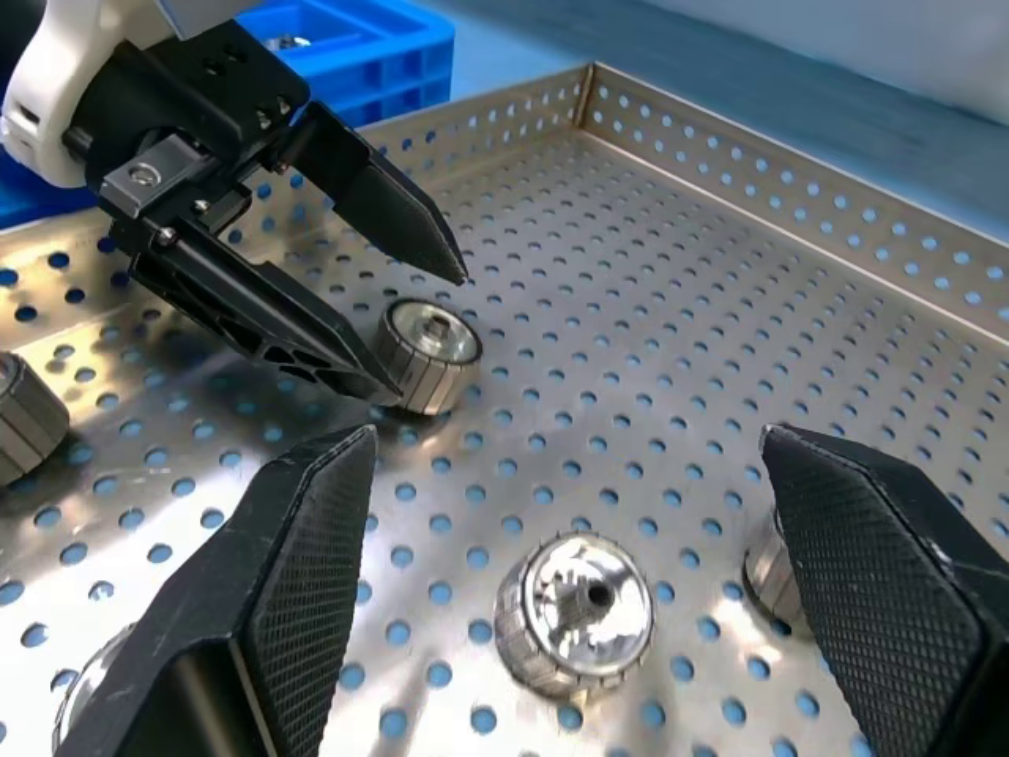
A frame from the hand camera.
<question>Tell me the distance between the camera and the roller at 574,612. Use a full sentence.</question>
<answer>From where the picture was taken, the roller at 574,612 is about 15 centimetres away.</answer>
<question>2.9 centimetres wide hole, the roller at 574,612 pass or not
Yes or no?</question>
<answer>no</answer>
